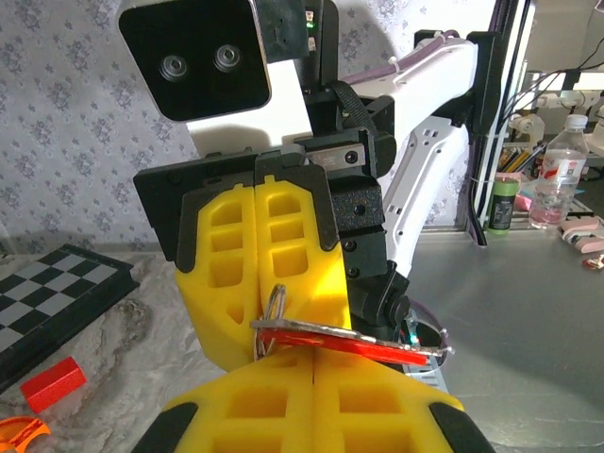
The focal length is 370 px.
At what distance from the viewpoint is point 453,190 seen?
0.75m

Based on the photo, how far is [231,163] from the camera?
149mm

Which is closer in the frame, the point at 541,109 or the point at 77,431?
the point at 77,431

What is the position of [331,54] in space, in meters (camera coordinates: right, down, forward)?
(0.016, -0.113, 0.242)

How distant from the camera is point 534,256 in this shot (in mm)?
684

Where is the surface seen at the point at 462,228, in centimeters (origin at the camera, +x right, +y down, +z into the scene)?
(32.4, 0.4, 76.6)

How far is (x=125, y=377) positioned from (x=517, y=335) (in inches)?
21.43

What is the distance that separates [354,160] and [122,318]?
0.55m

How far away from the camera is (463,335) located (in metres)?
0.53

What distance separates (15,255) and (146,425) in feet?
1.87

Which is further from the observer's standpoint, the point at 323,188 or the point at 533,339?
the point at 533,339

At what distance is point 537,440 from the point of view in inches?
15.74

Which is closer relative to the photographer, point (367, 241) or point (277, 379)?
point (277, 379)

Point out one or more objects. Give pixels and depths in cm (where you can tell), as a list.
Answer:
- ring [272,306]
- key [329,329]: 8.0 cm

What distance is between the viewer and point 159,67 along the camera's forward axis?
0.12m

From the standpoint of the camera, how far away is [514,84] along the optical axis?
1.990 ft

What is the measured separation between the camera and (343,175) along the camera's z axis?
166 mm
